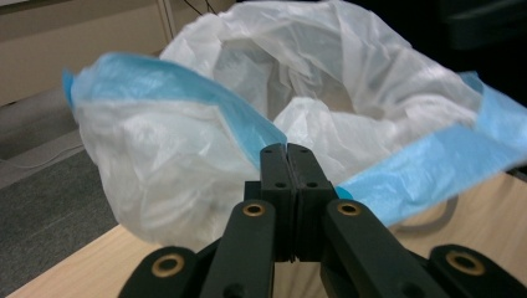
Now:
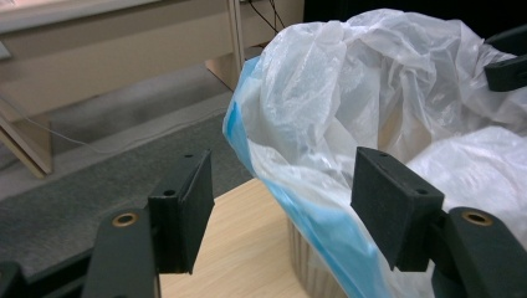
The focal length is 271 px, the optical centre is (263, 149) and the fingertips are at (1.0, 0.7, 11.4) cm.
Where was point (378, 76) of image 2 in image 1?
[267, 72]
